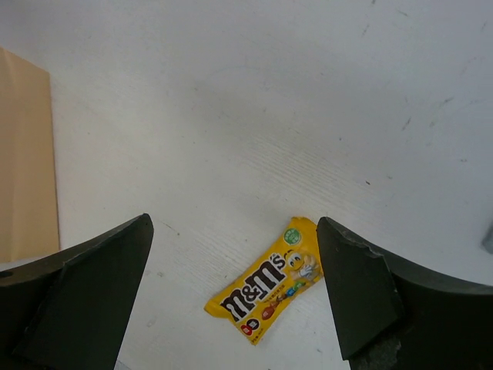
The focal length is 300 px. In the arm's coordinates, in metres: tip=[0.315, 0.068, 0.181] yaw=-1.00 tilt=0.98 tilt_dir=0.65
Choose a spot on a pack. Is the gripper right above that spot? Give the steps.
Pack: pixel (270, 290)
Going straight down, the gripper lands at: (259, 219)
Offset right in the image: about 0.012 m
Offset up in the image: about -0.067 m
Image right, in the arm's axes = (cos(yaw), sin(yaw)) = (cos(-1.00), sin(-1.00)) = (0.540, -0.841)
Image up, in the arm's axes = (-sin(yaw), cos(yaw)) = (0.841, 0.540)
Move = offset right * image right + offset up * image up = 0.012 * (0.540, -0.841) + (-0.067) * (0.841, 0.540) = (-0.050, -0.046) m
Target = tip + move = (0.315, 0.068) + (-0.050, -0.046) = (0.265, 0.022) m
Distance to move = sqrt((-0.050)^2 + (-0.046)^2) = 0.068 m
Lined up (within 0.02 m)? 0.068 >= 0.02, so no
